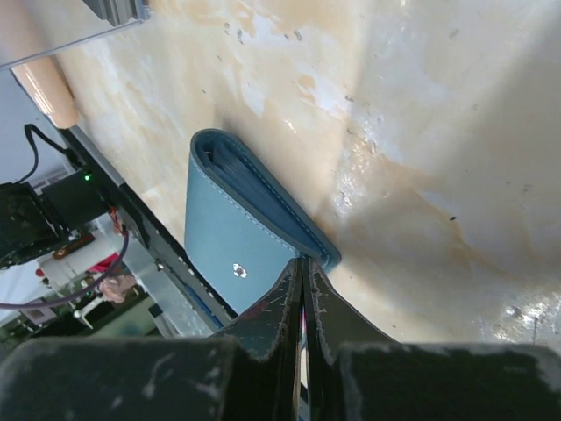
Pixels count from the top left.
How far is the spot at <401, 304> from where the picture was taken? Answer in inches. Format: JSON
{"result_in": 5.2}
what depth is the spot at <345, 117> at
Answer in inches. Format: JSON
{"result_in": 4.1}
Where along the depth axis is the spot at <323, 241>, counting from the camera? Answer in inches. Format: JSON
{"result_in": 5.8}
